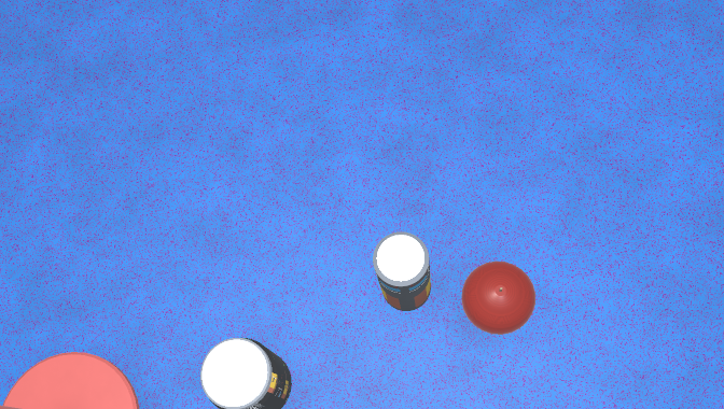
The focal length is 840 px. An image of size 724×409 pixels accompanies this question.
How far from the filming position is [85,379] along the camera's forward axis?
0.901m

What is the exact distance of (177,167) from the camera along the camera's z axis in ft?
3.223

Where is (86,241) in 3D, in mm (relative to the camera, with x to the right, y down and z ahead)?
(-316, 43, 964)

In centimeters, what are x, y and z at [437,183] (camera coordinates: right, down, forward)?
(8.6, -2.4, 94.7)

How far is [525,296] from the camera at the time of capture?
83.7 centimetres

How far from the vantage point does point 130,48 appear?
1037mm

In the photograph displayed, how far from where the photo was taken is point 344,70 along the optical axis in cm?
100.1

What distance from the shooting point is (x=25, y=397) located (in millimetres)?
901

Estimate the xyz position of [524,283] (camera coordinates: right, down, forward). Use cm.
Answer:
(16.3, 7.9, 84.2)

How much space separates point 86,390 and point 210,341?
14.0cm

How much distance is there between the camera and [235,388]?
786 millimetres

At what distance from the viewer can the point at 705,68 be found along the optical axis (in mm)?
960

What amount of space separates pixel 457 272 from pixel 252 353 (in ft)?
0.815

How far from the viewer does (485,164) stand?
94.9 centimetres

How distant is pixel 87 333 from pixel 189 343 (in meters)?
0.117
